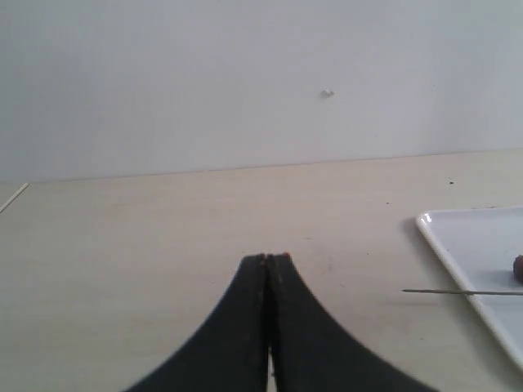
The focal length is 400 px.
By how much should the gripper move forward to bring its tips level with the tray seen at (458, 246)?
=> 31.6 cm
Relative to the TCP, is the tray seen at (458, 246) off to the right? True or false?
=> True
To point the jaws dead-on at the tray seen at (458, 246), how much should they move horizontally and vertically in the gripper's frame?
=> Right 23.0 cm, then down 17.0 cm
